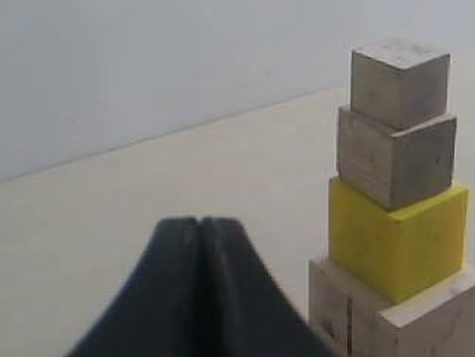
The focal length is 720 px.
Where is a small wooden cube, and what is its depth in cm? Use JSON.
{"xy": [398, 74], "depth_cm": 39.5}
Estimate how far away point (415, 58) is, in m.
0.403
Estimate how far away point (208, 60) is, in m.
0.819
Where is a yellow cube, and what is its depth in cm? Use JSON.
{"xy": [403, 250], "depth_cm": 42.6}
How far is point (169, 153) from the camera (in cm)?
78.5
